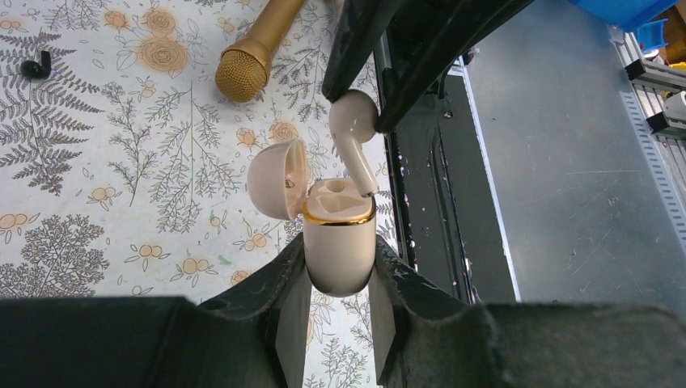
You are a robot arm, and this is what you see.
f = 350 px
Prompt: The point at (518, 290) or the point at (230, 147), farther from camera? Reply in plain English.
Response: The point at (518, 290) is further away.

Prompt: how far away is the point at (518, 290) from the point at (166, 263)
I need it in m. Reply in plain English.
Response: Close to 0.362 metres.

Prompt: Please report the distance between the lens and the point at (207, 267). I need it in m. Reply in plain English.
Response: It's roughly 0.293 metres from the lens.

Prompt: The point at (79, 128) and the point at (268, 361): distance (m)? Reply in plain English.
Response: Approximately 0.326 metres.

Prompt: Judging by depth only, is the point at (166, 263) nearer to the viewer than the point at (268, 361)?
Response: No

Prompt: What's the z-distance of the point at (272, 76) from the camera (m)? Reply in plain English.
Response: About 0.377 metres from the camera.

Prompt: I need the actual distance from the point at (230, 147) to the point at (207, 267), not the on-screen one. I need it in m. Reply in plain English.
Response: Estimated: 0.115 metres.

